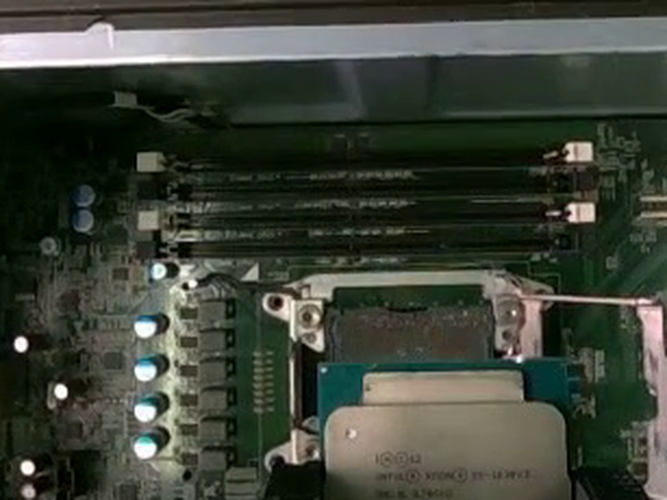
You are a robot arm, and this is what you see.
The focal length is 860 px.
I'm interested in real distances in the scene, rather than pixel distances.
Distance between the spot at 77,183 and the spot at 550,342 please roughly 18 centimetres
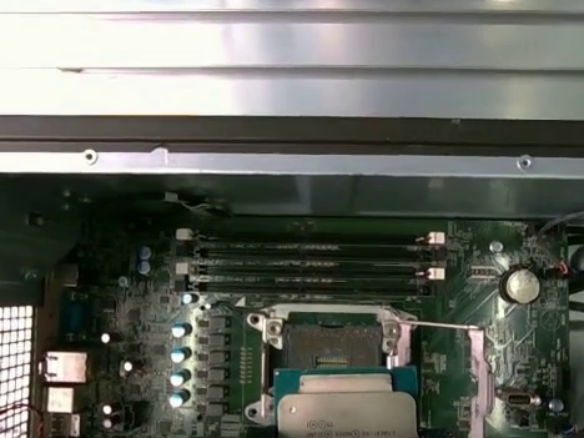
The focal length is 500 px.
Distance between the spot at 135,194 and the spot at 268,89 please roughly 13 centimetres
